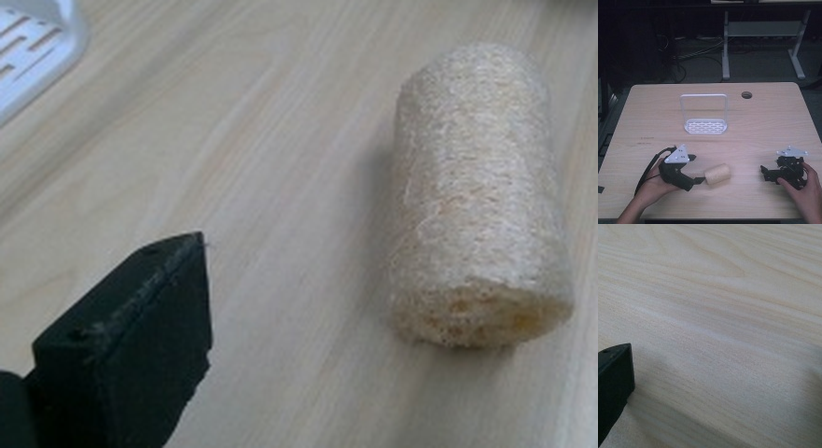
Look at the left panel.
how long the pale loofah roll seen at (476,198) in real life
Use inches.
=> 3.4 inches
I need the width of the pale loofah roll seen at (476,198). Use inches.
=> 1.7 inches
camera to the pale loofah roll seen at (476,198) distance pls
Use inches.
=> 5.1 inches
